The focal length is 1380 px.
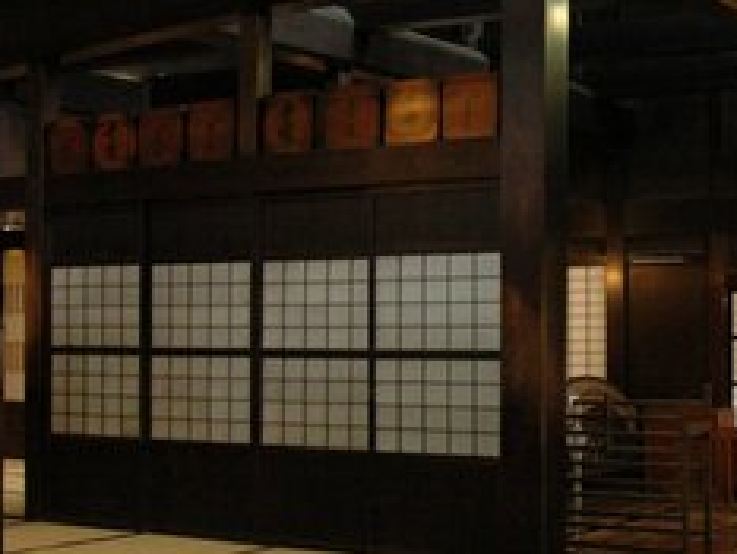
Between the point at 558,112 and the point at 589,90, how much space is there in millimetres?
7138

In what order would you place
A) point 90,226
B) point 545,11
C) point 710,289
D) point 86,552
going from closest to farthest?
point 545,11, point 86,552, point 90,226, point 710,289

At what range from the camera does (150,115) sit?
908cm

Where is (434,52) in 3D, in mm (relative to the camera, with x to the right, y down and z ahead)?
(566, -1883, 11691)

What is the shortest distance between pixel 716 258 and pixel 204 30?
21.0ft

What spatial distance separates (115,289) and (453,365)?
9.43 ft

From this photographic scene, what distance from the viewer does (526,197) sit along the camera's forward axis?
264 inches

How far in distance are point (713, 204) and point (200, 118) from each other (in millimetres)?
6267

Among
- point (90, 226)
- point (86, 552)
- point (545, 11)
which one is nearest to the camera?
point (545, 11)

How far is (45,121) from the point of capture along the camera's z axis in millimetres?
9622

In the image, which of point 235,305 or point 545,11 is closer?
point 545,11

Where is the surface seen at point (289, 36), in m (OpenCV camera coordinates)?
(-0.55, -1.72, 10.09)

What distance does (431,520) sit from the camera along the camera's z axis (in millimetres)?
7414

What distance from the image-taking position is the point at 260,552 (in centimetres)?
783

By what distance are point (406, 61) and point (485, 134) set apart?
4.26 meters

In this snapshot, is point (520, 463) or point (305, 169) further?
point (305, 169)

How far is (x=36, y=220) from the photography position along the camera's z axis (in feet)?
31.6

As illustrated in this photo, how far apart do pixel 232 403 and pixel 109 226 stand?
161 cm

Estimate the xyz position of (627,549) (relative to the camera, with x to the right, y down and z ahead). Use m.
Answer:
(1.47, 1.55, 7.73)

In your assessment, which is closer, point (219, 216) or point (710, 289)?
point (219, 216)

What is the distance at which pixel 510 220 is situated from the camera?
676 cm

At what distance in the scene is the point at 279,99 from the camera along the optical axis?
834cm

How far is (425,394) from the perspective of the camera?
7.47m
